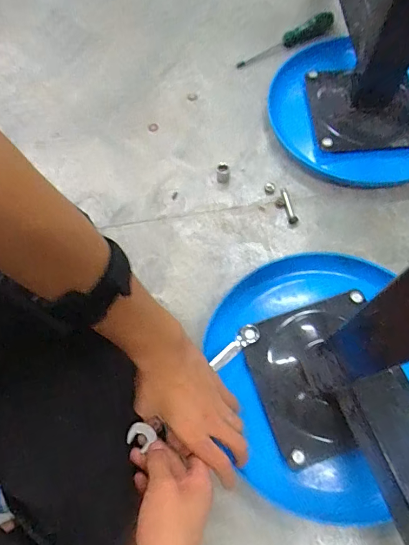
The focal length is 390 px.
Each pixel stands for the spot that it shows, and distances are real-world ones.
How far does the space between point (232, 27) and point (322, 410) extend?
2.236ft

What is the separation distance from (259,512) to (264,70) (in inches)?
26.20

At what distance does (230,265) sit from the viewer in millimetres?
534

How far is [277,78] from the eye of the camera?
64.4cm

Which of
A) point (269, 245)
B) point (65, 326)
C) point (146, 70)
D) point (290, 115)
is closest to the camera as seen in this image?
point (65, 326)

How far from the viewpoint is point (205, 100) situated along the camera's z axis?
2.175 ft

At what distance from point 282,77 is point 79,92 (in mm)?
359

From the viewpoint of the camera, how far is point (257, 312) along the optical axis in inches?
19.35

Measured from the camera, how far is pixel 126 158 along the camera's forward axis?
61.6 cm

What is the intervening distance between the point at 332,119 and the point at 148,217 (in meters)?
0.318

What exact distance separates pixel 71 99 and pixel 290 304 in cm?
53.3

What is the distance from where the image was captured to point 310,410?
1.379 ft

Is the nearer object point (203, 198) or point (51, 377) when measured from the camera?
point (51, 377)

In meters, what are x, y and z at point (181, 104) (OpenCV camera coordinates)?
(-0.039, -0.288, 0.662)

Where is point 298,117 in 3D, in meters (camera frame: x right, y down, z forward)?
(0.148, -0.245, 0.611)

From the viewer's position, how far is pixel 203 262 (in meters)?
0.536

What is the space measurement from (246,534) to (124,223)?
1.355 feet

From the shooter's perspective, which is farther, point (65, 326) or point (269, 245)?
point (269, 245)

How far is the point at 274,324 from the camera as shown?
458 mm

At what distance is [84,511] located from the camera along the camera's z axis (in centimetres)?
36.0

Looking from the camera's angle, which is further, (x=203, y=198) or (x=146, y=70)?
(x=146, y=70)

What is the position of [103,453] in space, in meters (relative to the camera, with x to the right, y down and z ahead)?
(-0.099, 0.177, 0.378)

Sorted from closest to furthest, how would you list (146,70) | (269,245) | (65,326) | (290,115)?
(65,326), (269,245), (290,115), (146,70)
